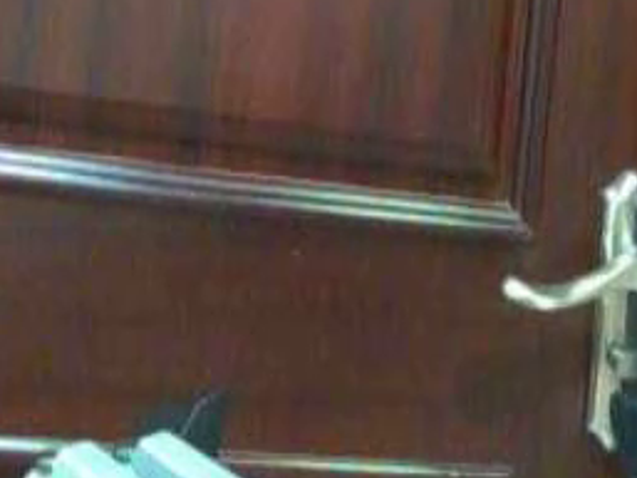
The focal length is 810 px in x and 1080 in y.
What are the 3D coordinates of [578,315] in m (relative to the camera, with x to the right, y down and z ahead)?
(0.178, 0.039, 0.543)

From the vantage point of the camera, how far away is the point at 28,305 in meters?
0.507

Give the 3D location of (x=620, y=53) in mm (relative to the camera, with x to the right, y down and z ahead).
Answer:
(204, -94, 525)

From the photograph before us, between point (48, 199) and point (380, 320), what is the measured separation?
21.3 cm

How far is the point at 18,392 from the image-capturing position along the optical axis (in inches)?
20.22

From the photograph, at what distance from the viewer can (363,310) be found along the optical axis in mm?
528

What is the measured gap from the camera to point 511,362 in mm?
542

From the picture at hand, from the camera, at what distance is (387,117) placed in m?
0.516

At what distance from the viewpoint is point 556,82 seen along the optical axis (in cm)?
52.4

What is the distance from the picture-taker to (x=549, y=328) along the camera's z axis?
54.2 cm

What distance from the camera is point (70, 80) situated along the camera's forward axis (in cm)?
49.5

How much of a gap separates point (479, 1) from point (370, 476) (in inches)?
9.59

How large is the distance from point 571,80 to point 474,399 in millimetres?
173

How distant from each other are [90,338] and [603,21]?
364 millimetres

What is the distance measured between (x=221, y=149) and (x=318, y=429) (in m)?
0.149

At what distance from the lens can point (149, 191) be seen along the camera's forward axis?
50.6cm

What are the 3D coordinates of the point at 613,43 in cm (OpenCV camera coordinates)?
(19.9, -9.9, 52.4)

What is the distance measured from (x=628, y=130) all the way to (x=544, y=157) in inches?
2.42
